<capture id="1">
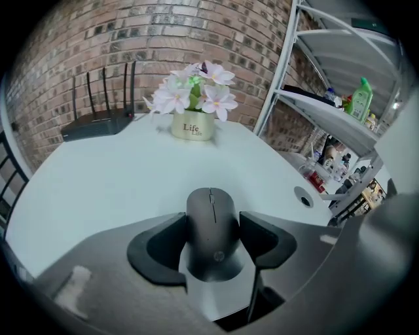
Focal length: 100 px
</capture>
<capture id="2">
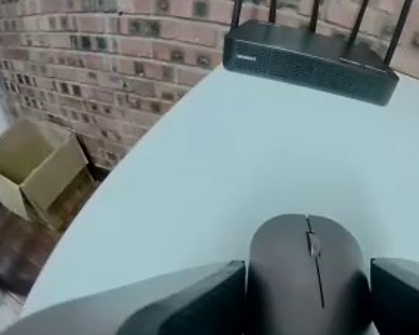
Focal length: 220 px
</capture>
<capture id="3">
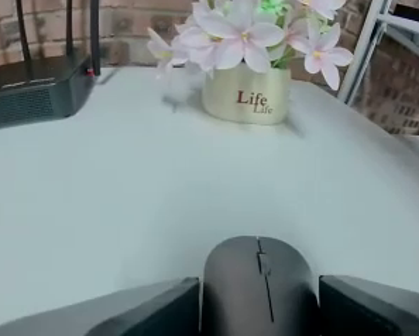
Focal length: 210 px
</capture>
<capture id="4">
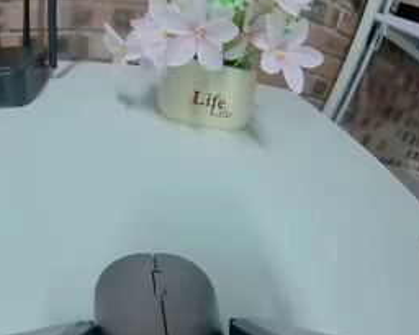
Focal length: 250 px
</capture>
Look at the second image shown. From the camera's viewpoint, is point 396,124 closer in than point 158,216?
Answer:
no
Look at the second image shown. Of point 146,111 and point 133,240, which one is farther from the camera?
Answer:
point 146,111
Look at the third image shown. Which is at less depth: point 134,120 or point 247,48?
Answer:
point 247,48
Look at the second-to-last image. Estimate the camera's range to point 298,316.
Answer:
9.0 cm
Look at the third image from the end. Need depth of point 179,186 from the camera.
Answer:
16.3 cm
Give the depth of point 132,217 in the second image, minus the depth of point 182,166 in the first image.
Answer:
-3.6 cm
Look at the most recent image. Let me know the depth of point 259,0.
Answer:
21.8 cm
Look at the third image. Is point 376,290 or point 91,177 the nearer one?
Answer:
point 376,290
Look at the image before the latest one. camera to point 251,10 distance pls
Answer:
15.6 cm
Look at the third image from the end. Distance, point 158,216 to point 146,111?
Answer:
69.9 cm
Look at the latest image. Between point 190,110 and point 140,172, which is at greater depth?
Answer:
point 190,110
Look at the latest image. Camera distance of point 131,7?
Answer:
43.6 cm
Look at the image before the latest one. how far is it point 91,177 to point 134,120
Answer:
10.5 cm
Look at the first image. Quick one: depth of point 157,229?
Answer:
6.6 cm
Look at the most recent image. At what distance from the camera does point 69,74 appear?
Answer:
37.9 cm
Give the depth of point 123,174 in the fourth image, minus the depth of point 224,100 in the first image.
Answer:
3.0 cm
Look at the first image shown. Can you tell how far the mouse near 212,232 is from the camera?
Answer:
9.4 cm
